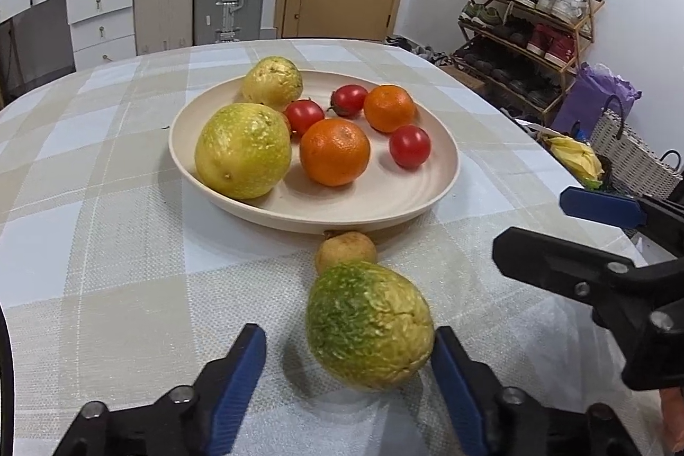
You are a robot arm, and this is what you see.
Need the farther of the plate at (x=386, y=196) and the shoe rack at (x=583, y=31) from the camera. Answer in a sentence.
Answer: For the plate at (x=386, y=196) versus the shoe rack at (x=583, y=31), the deeper object is the shoe rack.
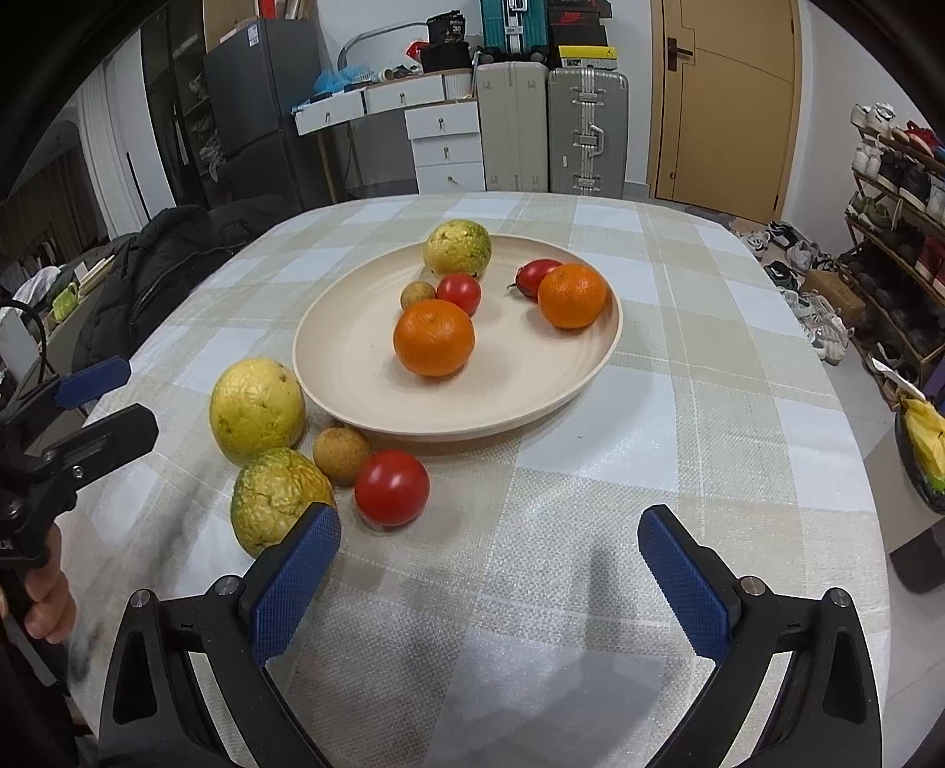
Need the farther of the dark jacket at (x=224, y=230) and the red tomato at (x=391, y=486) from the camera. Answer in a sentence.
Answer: For the dark jacket at (x=224, y=230) versus the red tomato at (x=391, y=486), the deeper object is the dark jacket.
